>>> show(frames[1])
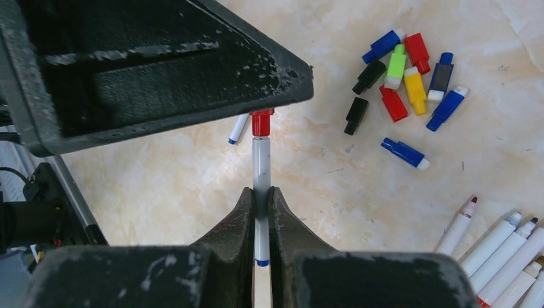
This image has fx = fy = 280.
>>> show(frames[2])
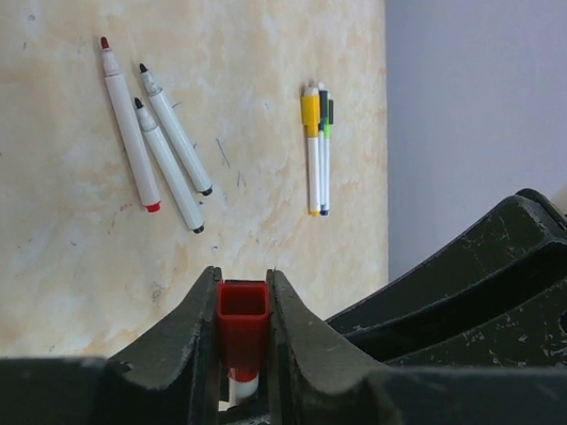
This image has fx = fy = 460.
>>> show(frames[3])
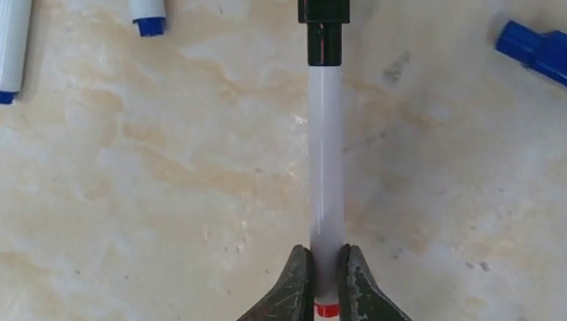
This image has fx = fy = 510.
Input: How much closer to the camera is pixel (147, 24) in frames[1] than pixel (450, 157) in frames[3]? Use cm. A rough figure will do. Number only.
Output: 7
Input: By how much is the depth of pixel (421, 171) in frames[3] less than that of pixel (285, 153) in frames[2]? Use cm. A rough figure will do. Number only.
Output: 22
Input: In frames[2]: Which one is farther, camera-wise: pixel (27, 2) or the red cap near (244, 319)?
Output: pixel (27, 2)
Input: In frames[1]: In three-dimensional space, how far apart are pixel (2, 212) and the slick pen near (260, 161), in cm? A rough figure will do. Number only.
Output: 41
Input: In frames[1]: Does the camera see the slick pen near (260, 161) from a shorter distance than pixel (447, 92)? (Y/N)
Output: Y.
